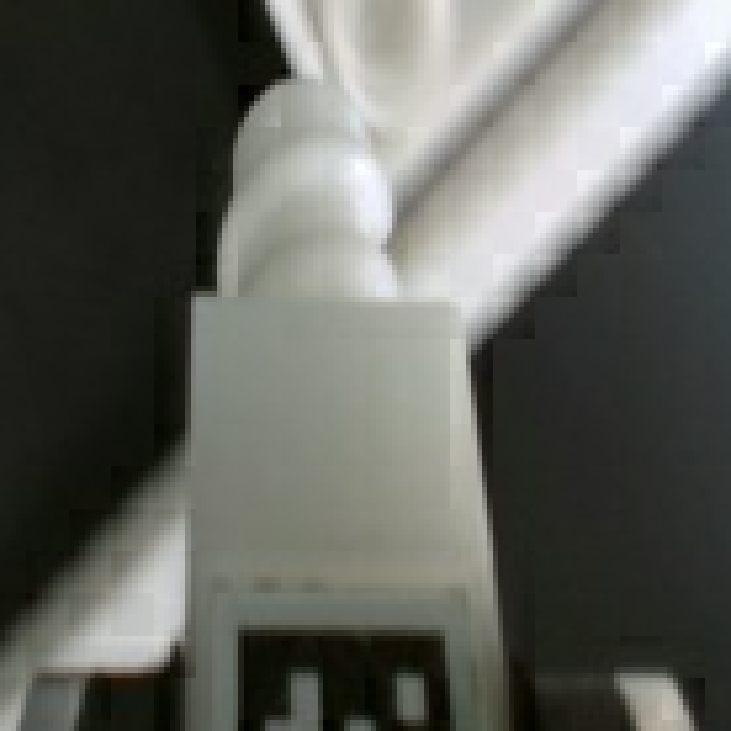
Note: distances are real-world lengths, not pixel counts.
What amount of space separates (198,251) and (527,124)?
0.104 m

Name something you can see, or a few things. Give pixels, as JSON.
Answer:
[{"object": "white leg", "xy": [336, 447]}]

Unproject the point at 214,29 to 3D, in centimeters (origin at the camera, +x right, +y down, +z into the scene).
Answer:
(-4.5, -5.7, 24.7)

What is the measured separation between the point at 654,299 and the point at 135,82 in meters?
0.179

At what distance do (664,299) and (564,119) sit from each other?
0.217 feet

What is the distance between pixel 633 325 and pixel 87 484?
0.617 feet

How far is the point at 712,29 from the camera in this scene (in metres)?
0.247

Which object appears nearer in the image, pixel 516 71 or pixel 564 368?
pixel 516 71

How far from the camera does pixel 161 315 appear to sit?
0.265 meters

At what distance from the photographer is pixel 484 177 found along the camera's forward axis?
0.852 feet

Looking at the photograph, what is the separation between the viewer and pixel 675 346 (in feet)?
0.993

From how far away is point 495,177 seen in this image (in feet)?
0.848

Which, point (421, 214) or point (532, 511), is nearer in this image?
point (421, 214)

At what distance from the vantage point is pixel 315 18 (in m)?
0.246

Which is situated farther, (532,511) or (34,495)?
(532,511)

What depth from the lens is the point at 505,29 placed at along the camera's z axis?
0.256m

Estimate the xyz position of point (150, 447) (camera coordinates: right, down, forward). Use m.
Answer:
(-0.072, 0.016, 0.275)

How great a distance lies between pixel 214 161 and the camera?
25.6cm
